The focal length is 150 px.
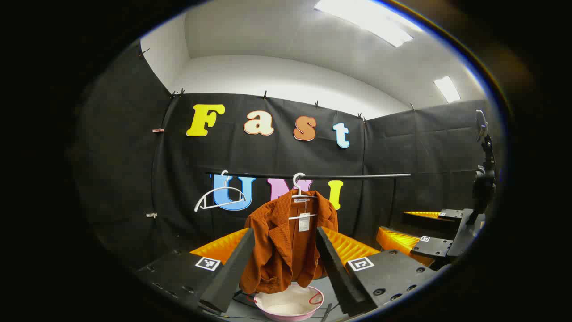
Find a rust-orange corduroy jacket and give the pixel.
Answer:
(273, 223)

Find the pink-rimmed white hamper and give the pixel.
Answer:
(286, 304)

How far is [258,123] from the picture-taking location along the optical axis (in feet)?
3.61

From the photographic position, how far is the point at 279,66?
1.66 m

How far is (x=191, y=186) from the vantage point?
2.866 ft

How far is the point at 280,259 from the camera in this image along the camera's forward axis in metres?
0.45

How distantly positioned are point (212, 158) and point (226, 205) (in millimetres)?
399

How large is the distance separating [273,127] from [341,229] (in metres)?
1.23

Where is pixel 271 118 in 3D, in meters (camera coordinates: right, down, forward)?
(-0.124, -0.432, 1.139)

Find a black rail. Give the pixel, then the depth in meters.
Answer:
[357,177], 0.455 meters

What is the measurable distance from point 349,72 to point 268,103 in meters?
1.84

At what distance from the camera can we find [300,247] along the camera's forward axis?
53.2cm

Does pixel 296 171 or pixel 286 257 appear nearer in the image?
pixel 286 257

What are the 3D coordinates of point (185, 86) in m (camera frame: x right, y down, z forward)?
(-1.303, -1.139, 1.248)

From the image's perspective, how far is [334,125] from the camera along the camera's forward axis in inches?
50.12

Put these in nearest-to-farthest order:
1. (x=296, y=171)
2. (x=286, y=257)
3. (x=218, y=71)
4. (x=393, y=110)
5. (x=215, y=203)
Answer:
(x=286, y=257) < (x=215, y=203) < (x=296, y=171) < (x=218, y=71) < (x=393, y=110)

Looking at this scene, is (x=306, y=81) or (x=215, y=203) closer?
(x=215, y=203)

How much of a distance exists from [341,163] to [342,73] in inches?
75.35

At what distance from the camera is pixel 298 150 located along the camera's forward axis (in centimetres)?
115.2

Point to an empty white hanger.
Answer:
(219,197)

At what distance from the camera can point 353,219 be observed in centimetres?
121.5
